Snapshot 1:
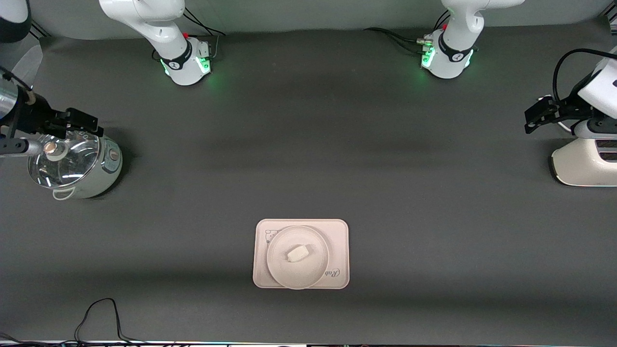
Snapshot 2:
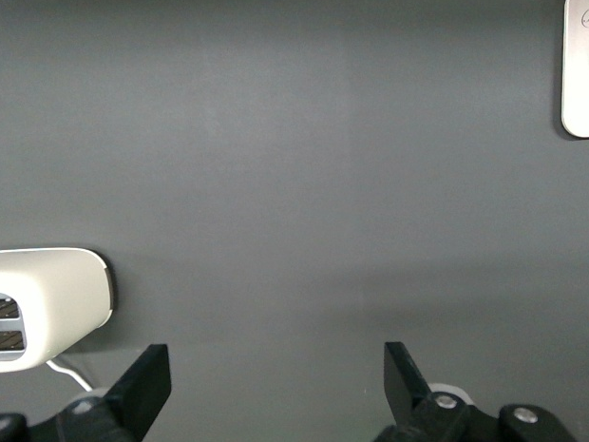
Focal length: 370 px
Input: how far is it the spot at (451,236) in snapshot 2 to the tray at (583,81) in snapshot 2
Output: 29.7 centimeters
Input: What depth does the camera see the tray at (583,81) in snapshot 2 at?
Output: 54.0 centimeters
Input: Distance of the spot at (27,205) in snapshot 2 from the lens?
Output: 60.1 centimeters
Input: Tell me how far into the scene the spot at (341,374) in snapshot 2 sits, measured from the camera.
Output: 61.0 centimeters
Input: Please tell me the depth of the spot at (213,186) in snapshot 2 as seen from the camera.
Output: 58.5 centimeters
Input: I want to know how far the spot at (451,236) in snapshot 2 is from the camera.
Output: 57.7 centimeters
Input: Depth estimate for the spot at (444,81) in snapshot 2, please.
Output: 55.2 centimeters
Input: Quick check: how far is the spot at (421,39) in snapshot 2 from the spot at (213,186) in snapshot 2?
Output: 38.6 centimeters
